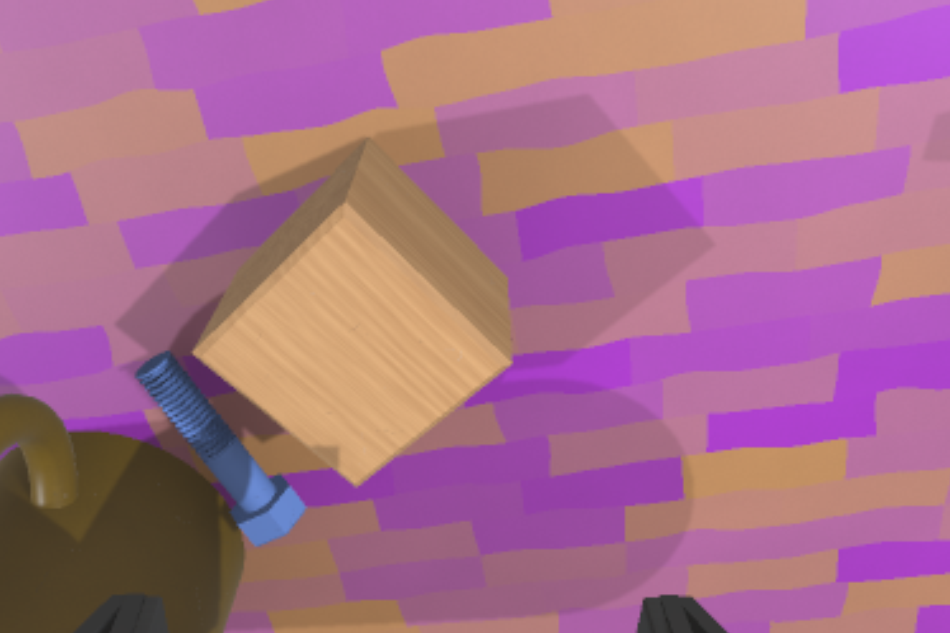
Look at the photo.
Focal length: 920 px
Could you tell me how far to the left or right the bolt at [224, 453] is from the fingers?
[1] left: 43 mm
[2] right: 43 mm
1
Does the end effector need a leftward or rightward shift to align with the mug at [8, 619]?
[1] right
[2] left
2
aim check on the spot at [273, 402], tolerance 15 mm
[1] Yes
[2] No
2
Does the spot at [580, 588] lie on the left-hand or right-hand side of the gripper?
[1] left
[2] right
2
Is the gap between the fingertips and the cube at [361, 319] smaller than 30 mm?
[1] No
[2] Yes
1
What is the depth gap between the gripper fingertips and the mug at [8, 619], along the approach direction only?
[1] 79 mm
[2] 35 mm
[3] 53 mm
3
